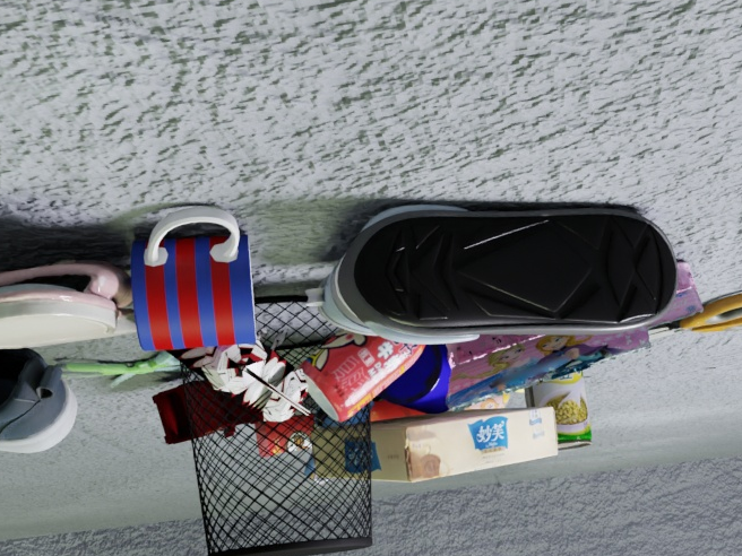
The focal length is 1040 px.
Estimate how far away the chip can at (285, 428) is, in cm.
120.9
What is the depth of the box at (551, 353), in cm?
90.9
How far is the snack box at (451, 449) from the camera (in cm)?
106.8
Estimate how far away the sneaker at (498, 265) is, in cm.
77.2
